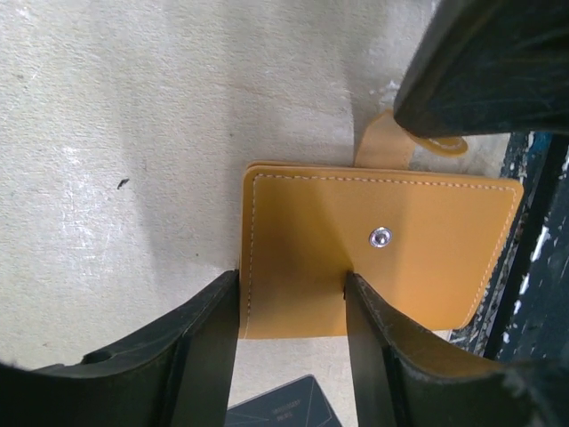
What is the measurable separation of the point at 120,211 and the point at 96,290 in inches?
1.43

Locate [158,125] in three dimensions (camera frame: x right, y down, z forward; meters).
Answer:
(-0.041, -0.029, 0.129)

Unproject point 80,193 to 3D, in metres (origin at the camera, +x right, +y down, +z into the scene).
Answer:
(-0.069, -0.007, 0.135)

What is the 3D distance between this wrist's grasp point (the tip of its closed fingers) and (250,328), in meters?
0.025

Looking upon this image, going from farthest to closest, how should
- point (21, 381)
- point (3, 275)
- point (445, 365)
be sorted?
point (3, 275) → point (445, 365) → point (21, 381)

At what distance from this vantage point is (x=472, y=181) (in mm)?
133

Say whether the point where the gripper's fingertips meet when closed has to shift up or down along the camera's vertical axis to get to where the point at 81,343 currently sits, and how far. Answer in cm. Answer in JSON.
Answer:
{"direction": "down", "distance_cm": 2.8}

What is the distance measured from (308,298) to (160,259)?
5.9 cm

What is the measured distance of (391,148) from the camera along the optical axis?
0.140 m

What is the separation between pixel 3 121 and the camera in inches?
4.84

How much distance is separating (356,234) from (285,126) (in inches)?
1.80

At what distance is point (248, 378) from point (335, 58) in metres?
0.147

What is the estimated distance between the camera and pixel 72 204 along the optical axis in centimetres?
13.7

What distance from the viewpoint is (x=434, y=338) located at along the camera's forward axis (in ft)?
0.266

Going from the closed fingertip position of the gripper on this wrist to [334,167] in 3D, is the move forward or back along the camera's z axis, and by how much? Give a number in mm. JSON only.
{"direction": "back", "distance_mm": 20}

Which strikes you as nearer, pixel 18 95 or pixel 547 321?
pixel 18 95

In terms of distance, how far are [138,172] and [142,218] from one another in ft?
0.058

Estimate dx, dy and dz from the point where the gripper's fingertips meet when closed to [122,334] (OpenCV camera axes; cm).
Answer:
(-7.1, 2.5, 1.5)

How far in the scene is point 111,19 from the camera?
11.4cm

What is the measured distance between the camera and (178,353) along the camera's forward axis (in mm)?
76

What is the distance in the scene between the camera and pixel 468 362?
0.206 feet

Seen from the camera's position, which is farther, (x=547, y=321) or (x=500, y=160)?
(x=547, y=321)

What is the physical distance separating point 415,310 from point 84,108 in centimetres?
14.3

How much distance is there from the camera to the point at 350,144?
139 mm

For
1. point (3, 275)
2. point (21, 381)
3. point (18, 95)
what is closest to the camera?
point (21, 381)

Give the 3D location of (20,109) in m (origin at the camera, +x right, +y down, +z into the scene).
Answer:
(-0.080, -0.032, 0.122)

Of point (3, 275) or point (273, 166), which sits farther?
point (3, 275)
